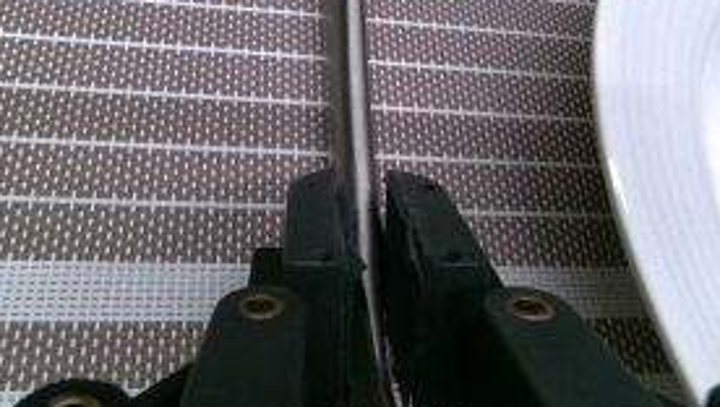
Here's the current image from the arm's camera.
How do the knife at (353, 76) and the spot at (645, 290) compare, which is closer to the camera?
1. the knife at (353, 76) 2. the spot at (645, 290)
2
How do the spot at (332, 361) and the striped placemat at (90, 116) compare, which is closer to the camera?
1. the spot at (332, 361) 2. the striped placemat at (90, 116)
1
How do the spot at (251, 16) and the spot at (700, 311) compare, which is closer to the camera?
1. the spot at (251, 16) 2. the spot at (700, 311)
2
